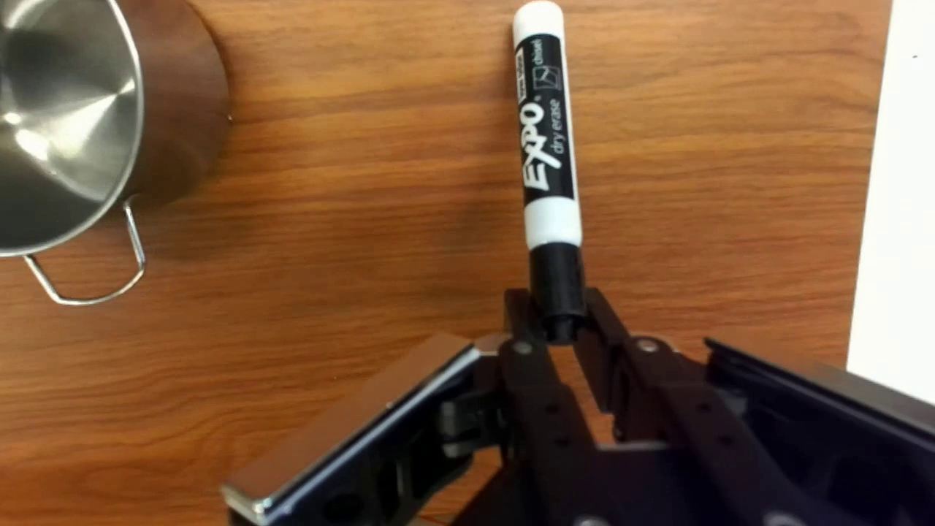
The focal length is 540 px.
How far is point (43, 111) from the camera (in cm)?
21.0
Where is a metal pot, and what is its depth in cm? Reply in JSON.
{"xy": [115, 123], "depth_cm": 21.4}
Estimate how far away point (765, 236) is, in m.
0.235
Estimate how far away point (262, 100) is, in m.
0.212
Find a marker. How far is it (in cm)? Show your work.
Position in the image: (546, 143)
Endpoints: (521, 174), (575, 169)
Apparent size = √((575 - 521)² + (174 - 169)²) = 54 px
Real size ≈ 1.7 cm
Depth = focal length · real size / apparent size = 540 · 1.7 / 54 = 17.0 cm
